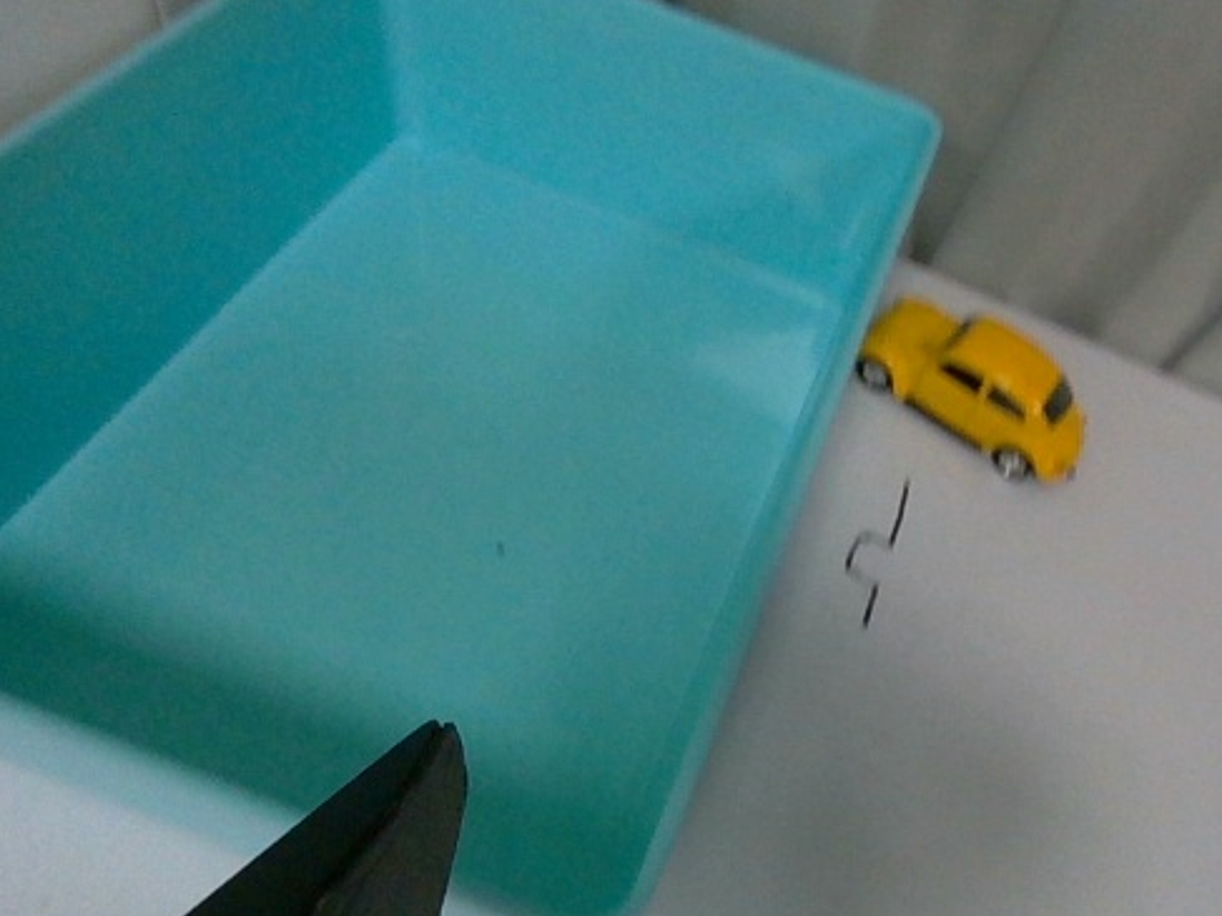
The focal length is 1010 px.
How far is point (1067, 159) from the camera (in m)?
0.415
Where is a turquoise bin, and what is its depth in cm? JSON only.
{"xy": [415, 317], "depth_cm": 40.2}
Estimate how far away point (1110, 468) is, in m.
0.443
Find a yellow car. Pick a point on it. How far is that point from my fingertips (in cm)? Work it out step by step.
Where the fingertips would meet: at (849, 730), depth ~ 10.2 cm
Yellow car: at (977, 372), depth ~ 40.1 cm
Ahead = object depth - fingertip depth = 40.1 - 10.2 = 29.9 cm
Right of the fingertips ~ 7.7 cm
Down from the fingertips ~ -8.0 cm
Total distance = sqrt(ahead**2 + right**2 + down**2) = sqrt(29.9**2 + 7.7**2 + (-8.0)**2) = 31.9 cm
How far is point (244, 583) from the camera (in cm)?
32.3
